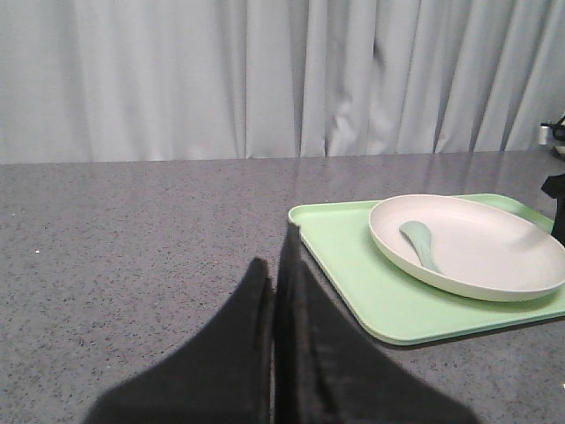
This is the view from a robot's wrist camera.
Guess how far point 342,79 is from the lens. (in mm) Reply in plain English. The camera is 824 mm from point 342,79.
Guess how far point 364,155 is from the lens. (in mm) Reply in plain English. The camera is 893 mm from point 364,155.
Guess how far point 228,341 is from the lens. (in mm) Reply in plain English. The camera is 75 mm from point 228,341.
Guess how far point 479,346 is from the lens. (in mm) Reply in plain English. The camera is 389 mm from point 479,346.
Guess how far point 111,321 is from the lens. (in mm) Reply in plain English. The camera is 379 mm from point 111,321.
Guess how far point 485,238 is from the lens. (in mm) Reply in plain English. The camera is 572 mm from point 485,238.
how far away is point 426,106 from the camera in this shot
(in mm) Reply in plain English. It's roughly 903 mm from the lens.
